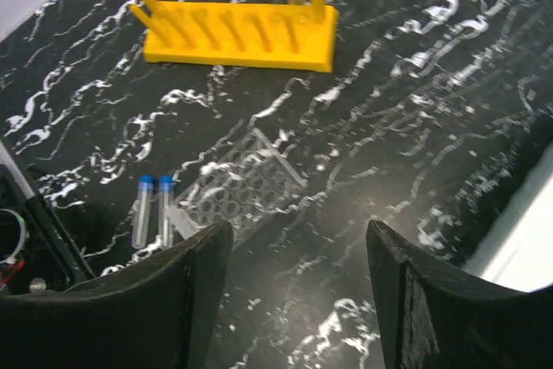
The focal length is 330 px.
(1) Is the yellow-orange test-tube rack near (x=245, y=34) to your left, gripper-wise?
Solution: yes
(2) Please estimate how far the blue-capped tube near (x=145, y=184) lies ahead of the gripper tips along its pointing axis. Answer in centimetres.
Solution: 17.1 centimetres
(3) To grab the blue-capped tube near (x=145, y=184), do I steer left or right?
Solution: left
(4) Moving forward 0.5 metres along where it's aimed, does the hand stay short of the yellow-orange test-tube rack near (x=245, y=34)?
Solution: no
